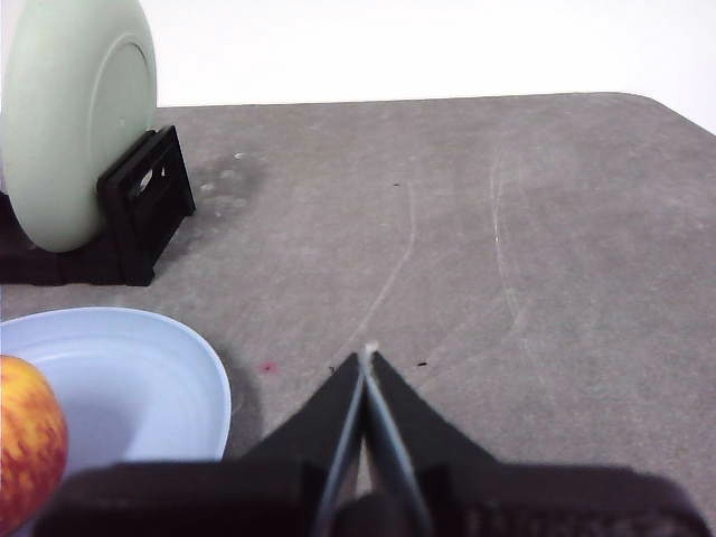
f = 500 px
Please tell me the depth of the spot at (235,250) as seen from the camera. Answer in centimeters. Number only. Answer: 39.7
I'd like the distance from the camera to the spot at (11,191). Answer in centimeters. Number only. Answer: 27.7
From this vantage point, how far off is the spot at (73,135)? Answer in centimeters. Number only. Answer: 29.1
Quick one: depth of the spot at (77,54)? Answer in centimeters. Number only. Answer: 27.9
